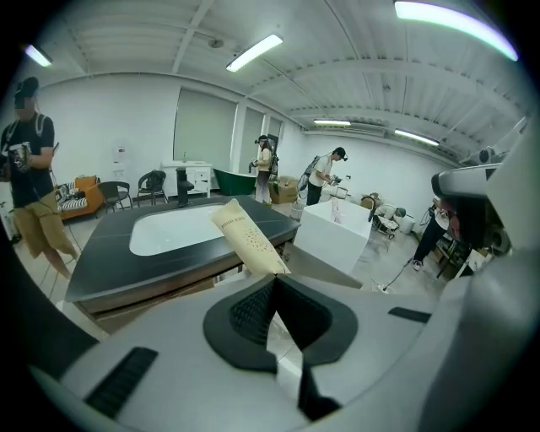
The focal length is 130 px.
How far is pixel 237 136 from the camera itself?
3.232 meters

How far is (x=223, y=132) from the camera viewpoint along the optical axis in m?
2.978

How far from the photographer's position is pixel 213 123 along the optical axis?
8.754ft

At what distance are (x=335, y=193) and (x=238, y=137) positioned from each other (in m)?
3.476

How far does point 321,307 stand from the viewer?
0.207ft

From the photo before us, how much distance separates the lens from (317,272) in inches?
20.16

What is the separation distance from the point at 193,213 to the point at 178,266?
36.8cm

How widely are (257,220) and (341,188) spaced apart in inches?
154.16

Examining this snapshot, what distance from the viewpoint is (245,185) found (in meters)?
3.287

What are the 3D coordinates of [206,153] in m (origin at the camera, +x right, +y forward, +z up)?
(-1.748, 2.898, 1.516)

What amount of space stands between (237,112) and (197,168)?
2.013 m

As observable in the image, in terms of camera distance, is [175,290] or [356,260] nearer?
[175,290]

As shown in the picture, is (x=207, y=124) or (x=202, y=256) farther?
(x=207, y=124)

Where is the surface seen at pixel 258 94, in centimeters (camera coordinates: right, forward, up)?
(-42.2, 275.4, 324.8)

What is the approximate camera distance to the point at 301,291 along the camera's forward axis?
0.234 feet

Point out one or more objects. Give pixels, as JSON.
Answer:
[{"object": "tube", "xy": [245, 238]}]

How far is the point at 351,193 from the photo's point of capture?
435.0 cm

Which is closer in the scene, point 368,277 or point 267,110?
point 368,277
